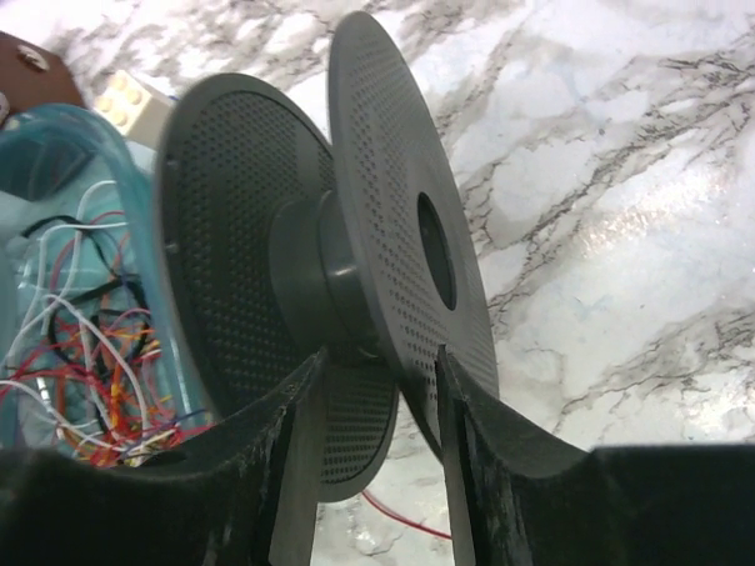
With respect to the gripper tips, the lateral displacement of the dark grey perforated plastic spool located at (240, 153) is 5.8 cm left.
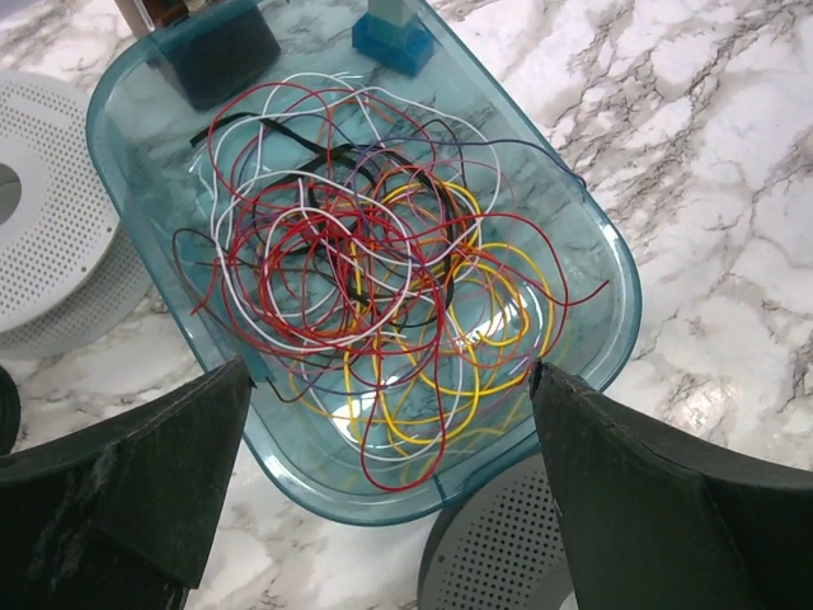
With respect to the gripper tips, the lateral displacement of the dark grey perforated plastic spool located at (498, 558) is 5.5 cm right.
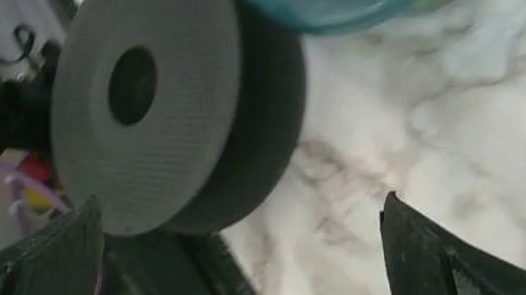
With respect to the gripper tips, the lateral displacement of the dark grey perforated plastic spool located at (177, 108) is 4.5 cm left.
